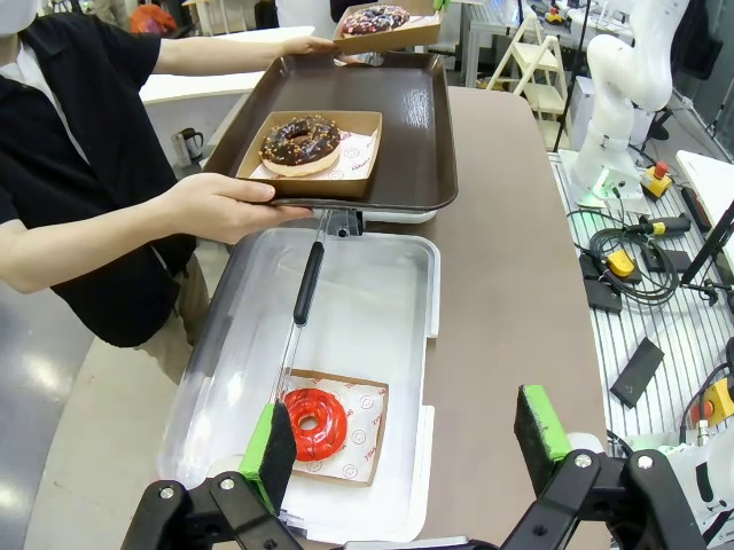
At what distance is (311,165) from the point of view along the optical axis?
42.4cm

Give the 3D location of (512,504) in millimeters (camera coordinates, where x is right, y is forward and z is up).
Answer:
(176, 429, -270)

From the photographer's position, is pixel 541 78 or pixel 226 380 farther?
pixel 541 78

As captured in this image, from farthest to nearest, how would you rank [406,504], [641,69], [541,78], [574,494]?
[541,78]
[641,69]
[406,504]
[574,494]

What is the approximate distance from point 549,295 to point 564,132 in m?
1.892

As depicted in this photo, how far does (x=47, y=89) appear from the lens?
14.96 inches

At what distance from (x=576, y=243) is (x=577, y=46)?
1.602m

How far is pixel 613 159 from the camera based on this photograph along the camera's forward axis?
2.835ft

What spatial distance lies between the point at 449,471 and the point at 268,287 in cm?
36.7

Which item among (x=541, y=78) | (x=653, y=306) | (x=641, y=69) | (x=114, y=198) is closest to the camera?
(x=114, y=198)

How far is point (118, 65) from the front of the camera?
20.35 inches

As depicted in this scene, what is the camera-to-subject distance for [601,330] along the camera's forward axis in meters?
0.730

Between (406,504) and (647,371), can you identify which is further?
(647,371)

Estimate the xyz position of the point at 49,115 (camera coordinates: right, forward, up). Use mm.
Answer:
(-410, 395, 215)

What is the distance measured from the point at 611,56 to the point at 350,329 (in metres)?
0.815

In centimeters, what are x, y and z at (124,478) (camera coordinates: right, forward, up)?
(-89.2, 122.8, -73.0)

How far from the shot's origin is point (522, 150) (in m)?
0.842

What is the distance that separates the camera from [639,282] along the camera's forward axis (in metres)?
0.777

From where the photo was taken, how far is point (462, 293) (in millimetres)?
619

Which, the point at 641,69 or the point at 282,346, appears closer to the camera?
the point at 282,346

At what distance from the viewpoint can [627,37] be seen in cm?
159.3

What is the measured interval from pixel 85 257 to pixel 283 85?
413 mm

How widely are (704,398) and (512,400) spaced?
0.447 metres
